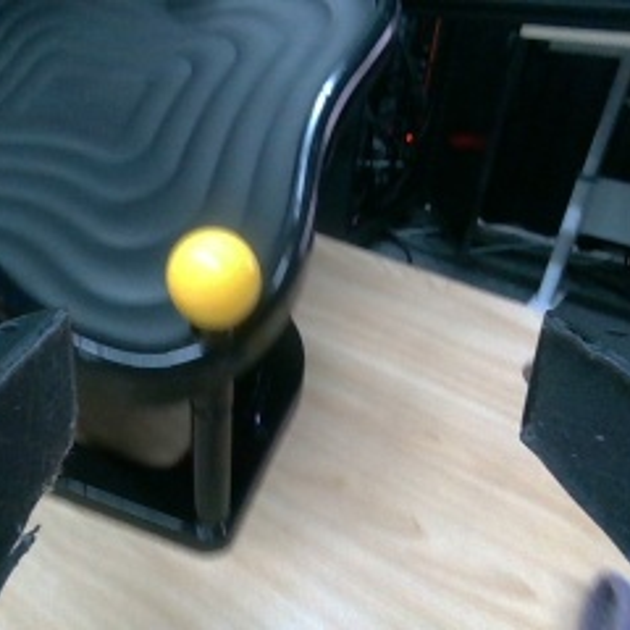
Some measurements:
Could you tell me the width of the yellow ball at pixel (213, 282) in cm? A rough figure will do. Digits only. 3
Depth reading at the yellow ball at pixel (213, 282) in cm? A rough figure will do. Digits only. 18
